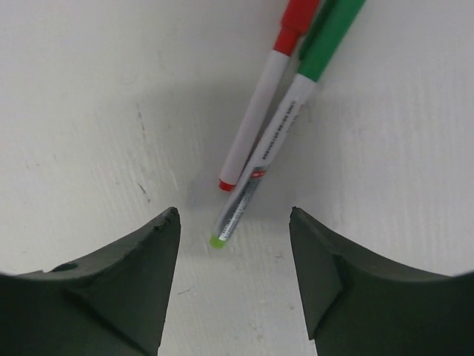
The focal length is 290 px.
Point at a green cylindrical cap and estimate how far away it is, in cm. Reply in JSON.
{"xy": [338, 14], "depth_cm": 11.8}
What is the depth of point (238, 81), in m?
0.141
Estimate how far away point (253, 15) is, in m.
0.132
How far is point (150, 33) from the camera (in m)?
0.141
